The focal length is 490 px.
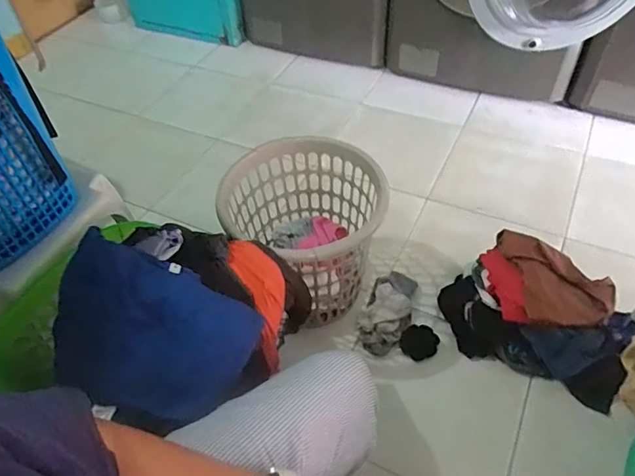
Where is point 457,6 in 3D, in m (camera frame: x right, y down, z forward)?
(0.494, -0.820, 1.743)

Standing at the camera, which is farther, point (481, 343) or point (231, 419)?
point (481, 343)

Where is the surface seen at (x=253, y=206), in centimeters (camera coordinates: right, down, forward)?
(-16.1, -7.9, 121.4)

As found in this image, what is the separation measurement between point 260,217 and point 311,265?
0.266 metres

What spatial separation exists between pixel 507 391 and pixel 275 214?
2.279 ft

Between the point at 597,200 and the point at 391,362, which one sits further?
the point at 597,200

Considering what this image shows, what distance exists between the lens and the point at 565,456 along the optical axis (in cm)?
100.9

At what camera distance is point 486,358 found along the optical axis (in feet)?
3.783

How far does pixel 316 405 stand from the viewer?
0.599 meters

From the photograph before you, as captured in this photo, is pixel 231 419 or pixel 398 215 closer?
pixel 231 419

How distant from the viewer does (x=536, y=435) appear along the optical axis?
3.442 ft

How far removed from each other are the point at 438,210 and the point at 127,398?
1.088 m

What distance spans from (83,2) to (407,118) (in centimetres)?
158.3

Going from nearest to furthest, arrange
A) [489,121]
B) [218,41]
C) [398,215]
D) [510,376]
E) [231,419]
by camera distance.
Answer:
[231,419] < [510,376] < [398,215] < [489,121] < [218,41]

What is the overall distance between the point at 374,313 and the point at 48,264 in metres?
0.727

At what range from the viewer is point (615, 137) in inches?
63.22

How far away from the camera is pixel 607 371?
3.485 feet

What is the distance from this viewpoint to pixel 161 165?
1696 mm

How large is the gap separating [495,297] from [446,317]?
14.5cm

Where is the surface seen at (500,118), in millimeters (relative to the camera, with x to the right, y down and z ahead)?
(642, -420, 1735)

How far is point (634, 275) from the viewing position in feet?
4.240

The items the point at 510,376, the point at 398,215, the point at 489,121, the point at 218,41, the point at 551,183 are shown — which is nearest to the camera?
the point at 510,376

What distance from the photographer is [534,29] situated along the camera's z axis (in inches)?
57.65
